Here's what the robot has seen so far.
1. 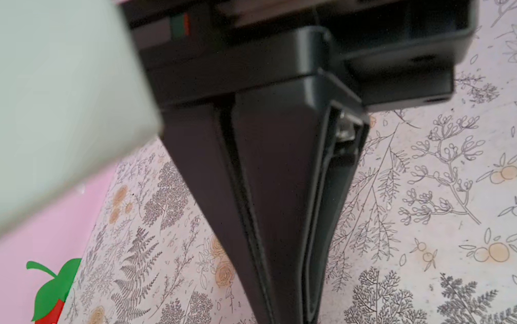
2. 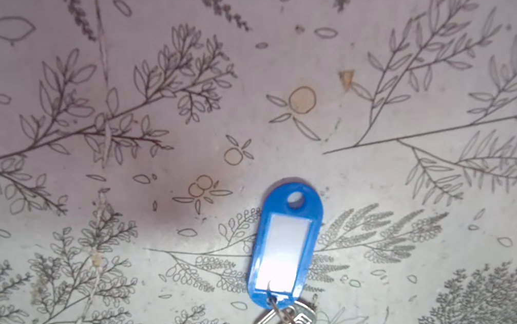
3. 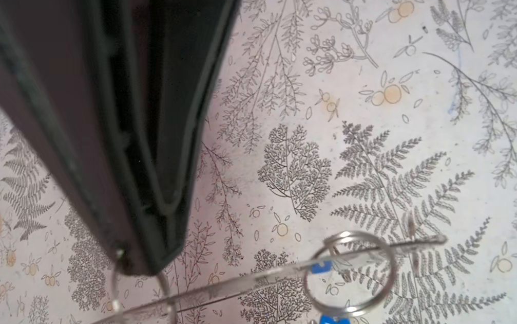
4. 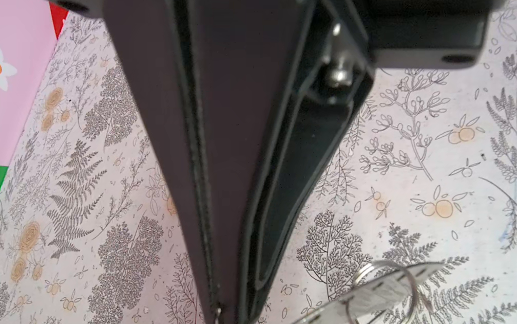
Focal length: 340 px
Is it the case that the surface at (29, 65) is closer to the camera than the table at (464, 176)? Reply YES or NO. NO
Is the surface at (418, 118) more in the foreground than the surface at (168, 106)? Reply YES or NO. NO
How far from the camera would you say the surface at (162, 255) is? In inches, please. roughly 13.4 inches
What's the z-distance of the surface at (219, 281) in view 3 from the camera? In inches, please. roughly 10.9 inches
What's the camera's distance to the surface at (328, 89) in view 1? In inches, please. roughly 2.9 inches
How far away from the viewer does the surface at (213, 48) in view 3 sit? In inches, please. roughly 3.3 inches
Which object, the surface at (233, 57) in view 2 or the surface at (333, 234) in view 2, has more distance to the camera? the surface at (333, 234) in view 2
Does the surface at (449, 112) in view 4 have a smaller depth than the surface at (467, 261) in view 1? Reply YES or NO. NO
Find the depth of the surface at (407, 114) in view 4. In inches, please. roughly 11.7 inches
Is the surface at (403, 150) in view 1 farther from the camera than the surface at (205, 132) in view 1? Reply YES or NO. YES
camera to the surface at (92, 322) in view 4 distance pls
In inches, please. roughly 13.5 inches
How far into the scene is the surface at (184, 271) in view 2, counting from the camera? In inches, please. roughly 4.9 inches
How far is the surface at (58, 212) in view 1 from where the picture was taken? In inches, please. roughly 24.1 inches
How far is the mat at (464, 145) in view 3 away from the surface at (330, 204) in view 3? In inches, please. roughly 3.7 inches
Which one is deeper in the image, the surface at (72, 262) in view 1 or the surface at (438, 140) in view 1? the surface at (72, 262) in view 1
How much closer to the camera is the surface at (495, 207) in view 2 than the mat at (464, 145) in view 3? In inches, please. 3.7 inches
